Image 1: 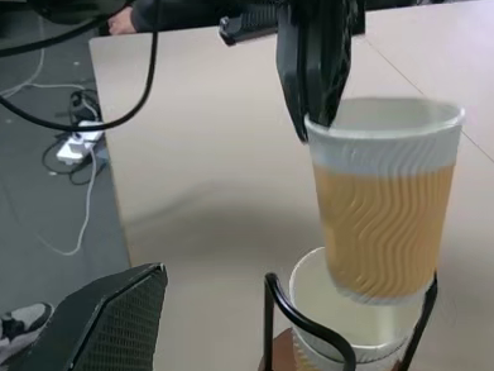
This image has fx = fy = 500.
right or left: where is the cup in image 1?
right
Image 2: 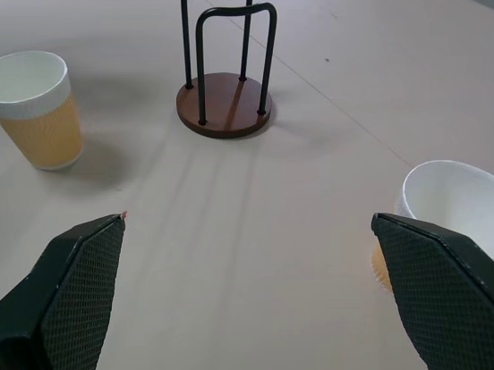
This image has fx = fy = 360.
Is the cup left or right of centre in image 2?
left
